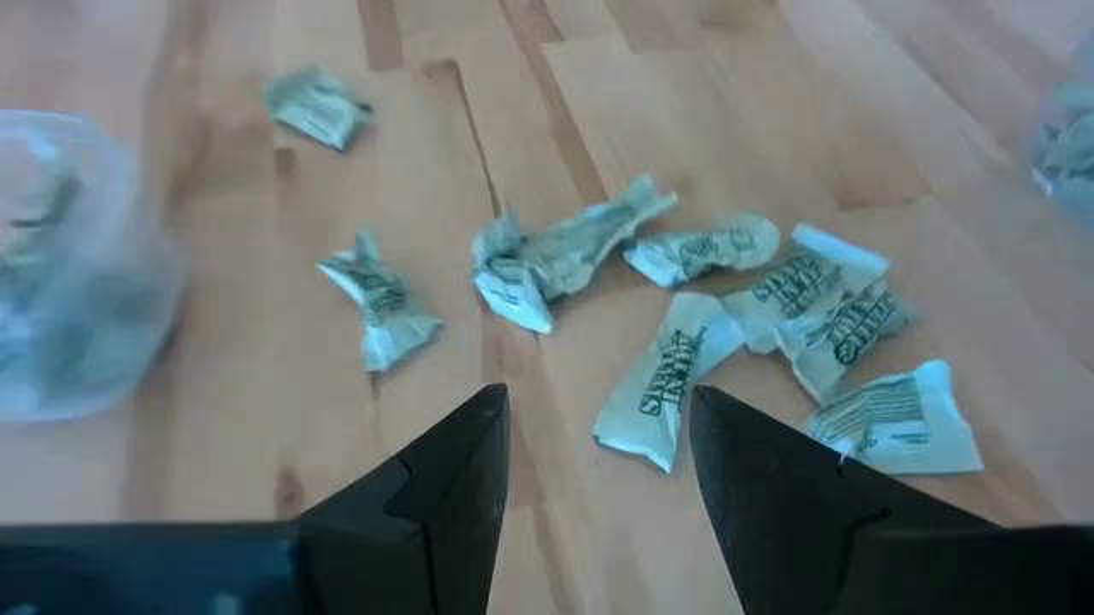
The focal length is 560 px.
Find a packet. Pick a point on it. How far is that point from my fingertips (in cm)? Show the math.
Where the fingertips would meet: at (603, 410), depth ≈ 11.0 cm
Packet: at (701, 335), depth ≈ 17.8 cm
Forward = object depth − fingertip depth = 17.8 − 11.0 = 6.8 cm
Right of the fingertips ≈ 3.8 cm
Down from the fingertips ≈ -1.2 cm
Total distance = √(forward² + right² + down²) = √(6.8² + 3.8² + (-1.2)²) = 7.9 cm
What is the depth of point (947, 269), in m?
0.206
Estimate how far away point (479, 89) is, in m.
0.260
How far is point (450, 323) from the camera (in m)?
0.191
